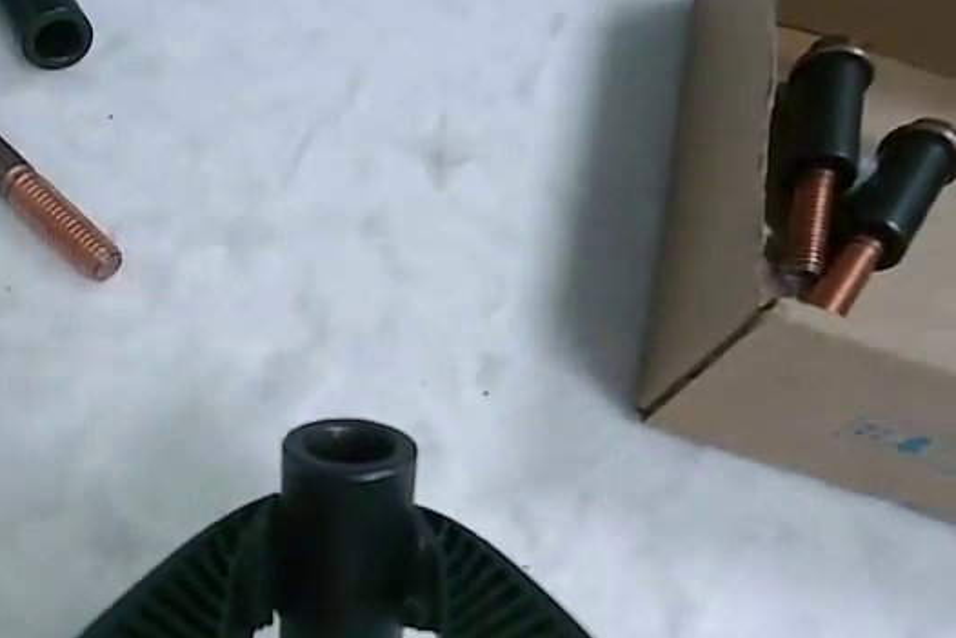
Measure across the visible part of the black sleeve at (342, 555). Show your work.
Actual size ≈ 2.3 cm
Edges: (273, 555), (435, 555)
Apparent size = 435 - 273 = 162 px
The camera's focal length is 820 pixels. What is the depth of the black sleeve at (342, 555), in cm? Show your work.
Depth = focal length × actual size / apparent size = 820 × 2.3 / 162 = 11.6 cm
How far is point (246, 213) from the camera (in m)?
0.195
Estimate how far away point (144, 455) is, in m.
0.169
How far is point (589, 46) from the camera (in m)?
0.223
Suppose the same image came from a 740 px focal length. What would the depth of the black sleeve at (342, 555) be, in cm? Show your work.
Depth = focal length × actual size / apparent size = 740 × 2.3 / 162 = 10.5 cm
